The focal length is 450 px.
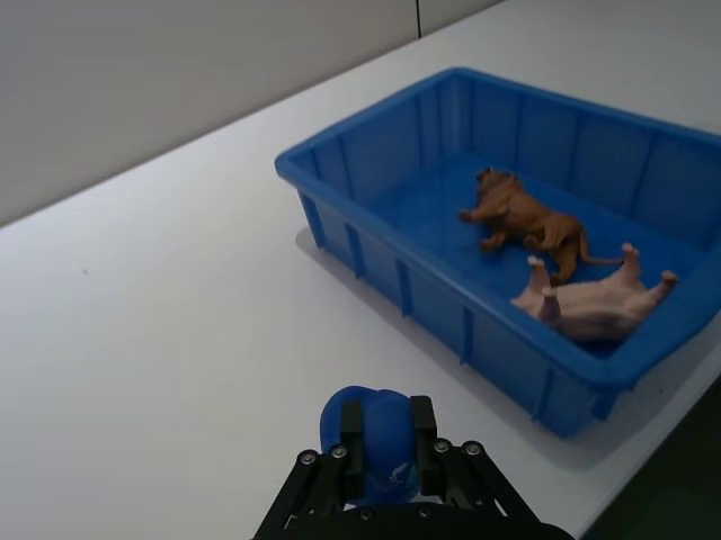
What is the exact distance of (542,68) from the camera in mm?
485

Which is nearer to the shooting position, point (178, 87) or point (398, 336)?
point (398, 336)

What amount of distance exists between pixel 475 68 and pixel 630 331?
39.9 cm

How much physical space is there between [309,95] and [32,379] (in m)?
0.39

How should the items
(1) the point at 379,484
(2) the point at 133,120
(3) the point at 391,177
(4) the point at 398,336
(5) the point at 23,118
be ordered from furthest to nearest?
(2) the point at 133,120
(5) the point at 23,118
(3) the point at 391,177
(4) the point at 398,336
(1) the point at 379,484

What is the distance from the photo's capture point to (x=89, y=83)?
40.6cm

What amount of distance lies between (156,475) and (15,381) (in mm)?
130

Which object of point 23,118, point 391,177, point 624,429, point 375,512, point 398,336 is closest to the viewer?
point 375,512

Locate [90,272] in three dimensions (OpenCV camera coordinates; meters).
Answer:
(-0.210, 0.008, 0.341)

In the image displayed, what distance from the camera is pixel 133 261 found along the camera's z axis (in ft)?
1.13

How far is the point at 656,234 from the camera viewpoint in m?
0.28

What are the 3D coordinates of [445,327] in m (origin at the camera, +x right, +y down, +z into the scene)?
(0.044, 0.034, 0.233)

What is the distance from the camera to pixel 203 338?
27.9 centimetres

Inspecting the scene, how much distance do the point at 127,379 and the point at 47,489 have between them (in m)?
0.06

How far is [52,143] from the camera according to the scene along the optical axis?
40.9 centimetres

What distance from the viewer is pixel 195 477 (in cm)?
21.4

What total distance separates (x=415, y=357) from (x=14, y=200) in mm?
407

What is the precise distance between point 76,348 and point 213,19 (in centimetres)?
34.3

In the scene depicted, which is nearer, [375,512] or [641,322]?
[375,512]

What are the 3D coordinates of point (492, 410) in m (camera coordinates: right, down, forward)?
(0.064, 0.072, 0.217)

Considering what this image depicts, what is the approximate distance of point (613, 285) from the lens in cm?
21.6

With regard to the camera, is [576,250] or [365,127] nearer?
[576,250]

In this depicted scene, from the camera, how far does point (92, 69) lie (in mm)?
402
